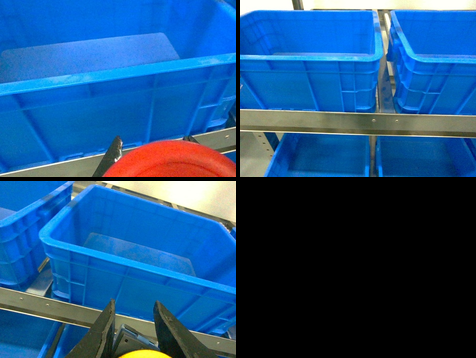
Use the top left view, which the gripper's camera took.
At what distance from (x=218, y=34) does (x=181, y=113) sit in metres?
0.14

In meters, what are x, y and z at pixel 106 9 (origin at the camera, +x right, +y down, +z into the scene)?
(-0.024, -0.171, 0.470)

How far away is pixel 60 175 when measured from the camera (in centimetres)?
30.2

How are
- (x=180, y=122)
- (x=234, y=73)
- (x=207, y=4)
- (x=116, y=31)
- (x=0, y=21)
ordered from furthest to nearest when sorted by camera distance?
(x=116, y=31) > (x=0, y=21) > (x=207, y=4) > (x=180, y=122) > (x=234, y=73)

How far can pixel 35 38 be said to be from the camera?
49.0 cm

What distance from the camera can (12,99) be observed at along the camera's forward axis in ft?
0.64

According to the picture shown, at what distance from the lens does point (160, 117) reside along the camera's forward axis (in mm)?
258

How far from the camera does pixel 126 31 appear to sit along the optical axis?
51.5 centimetres

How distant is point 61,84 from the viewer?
188 mm

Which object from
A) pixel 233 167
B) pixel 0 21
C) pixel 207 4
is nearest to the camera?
pixel 233 167

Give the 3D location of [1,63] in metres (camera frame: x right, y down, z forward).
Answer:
(-0.239, -0.051, 0.462)

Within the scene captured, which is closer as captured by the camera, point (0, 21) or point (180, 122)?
point (180, 122)

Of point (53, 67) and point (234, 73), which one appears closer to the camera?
point (234, 73)

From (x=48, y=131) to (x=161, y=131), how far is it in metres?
0.14

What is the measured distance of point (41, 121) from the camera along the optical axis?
0.733 ft

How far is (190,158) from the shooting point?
7.2cm

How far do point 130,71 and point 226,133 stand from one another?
0.710ft

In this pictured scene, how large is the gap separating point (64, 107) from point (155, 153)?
15.5 cm

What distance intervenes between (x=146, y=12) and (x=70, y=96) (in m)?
0.35

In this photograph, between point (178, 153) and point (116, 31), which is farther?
point (116, 31)

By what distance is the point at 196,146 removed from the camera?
3.06 inches

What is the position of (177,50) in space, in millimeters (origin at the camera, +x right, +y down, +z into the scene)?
(132, -84, 469)

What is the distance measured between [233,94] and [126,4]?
0.31 metres
